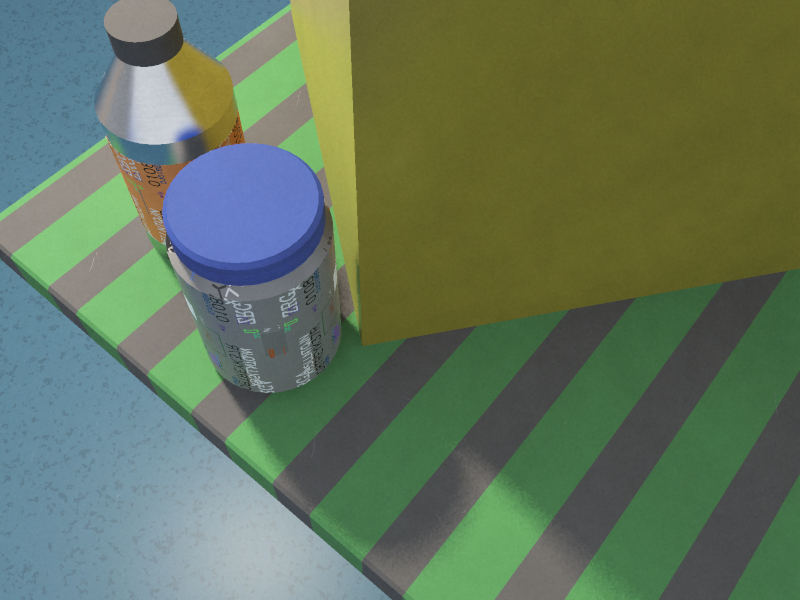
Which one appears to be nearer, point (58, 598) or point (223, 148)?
point (223, 148)

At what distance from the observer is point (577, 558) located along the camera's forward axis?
0.357 metres

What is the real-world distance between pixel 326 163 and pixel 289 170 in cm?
12.4

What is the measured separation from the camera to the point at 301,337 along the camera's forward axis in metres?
0.354

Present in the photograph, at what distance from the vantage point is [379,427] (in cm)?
38.7

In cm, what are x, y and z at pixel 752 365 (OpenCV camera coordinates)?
(18.2, 3.4, 40.9)

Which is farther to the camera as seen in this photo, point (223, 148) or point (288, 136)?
point (288, 136)

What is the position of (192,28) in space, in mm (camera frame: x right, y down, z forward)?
(-423, -554, 1620)

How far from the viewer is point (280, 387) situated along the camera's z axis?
15.16 inches

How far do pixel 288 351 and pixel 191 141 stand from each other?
10.4 centimetres

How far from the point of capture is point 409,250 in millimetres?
344

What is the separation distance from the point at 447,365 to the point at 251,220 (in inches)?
5.56

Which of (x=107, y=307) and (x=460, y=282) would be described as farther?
(x=107, y=307)

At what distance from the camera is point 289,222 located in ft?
1.019

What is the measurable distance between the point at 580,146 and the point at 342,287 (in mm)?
166

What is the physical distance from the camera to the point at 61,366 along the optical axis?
1.219 m

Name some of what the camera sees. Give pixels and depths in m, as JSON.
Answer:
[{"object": "jar", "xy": [256, 264], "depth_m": 0.301}]

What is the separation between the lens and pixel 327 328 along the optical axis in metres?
0.370
